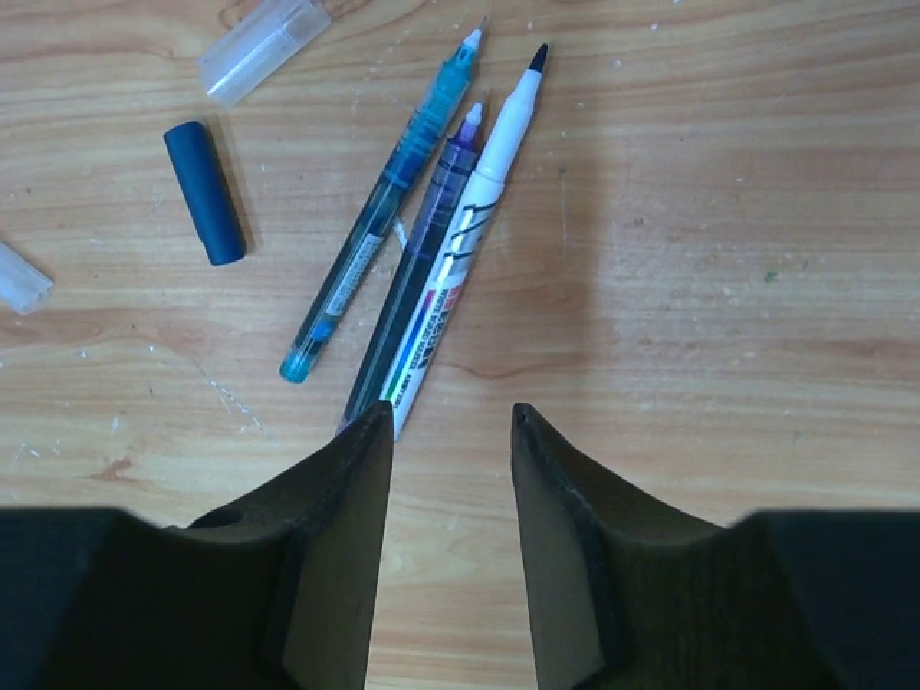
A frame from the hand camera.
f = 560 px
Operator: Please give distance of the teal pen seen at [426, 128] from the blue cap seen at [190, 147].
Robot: 7.0 centimeters
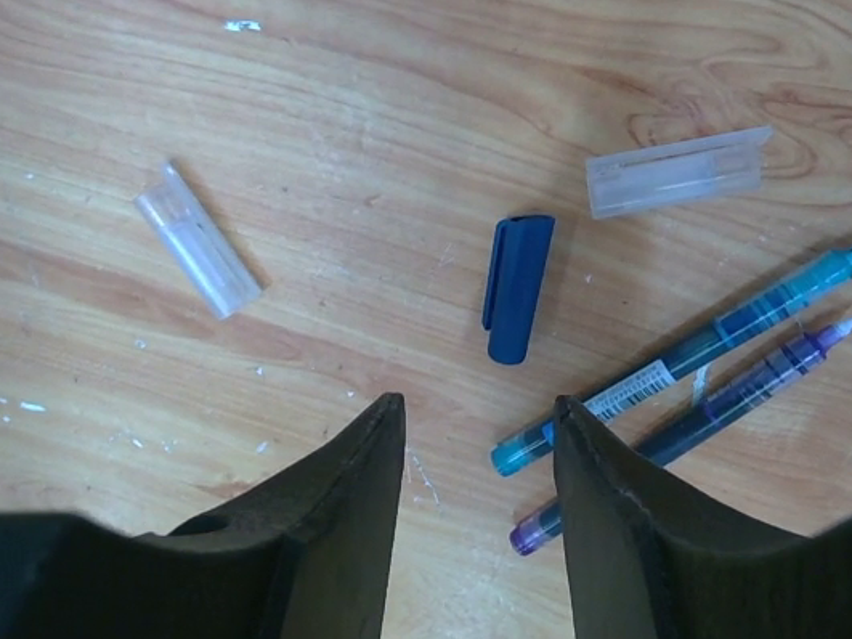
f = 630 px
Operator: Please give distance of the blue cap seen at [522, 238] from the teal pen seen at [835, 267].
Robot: 7.8 centimeters
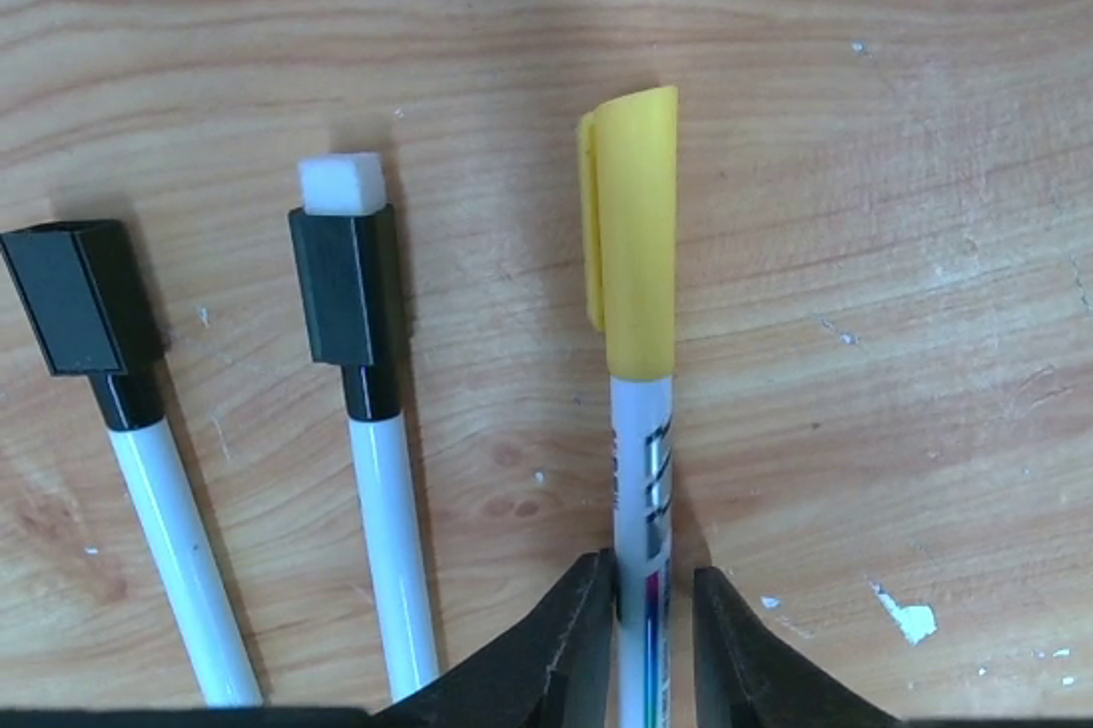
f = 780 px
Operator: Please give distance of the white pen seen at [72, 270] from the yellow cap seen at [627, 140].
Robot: 8.6 centimeters
